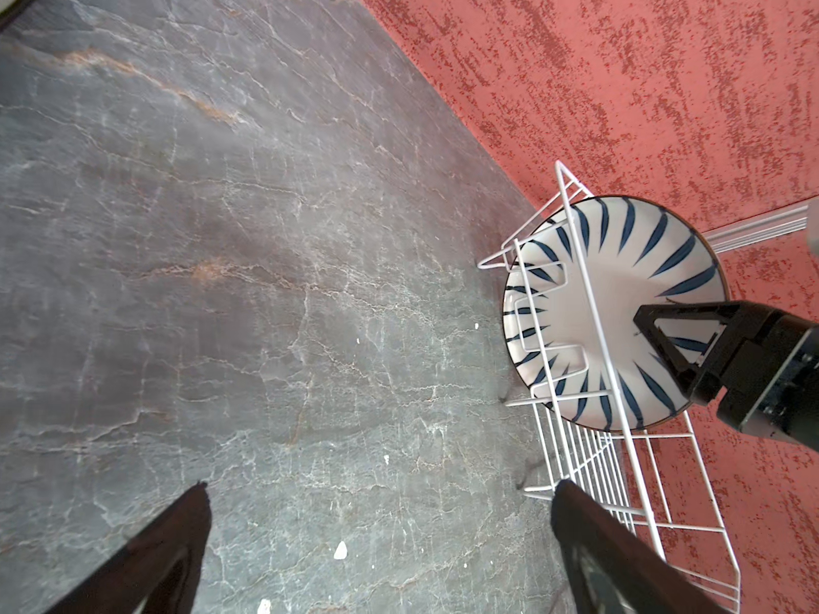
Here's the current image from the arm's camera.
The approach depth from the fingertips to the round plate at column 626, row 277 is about 22.2 cm.
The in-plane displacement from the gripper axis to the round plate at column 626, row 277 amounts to 22.3 cm to the right and 3.0 cm down.
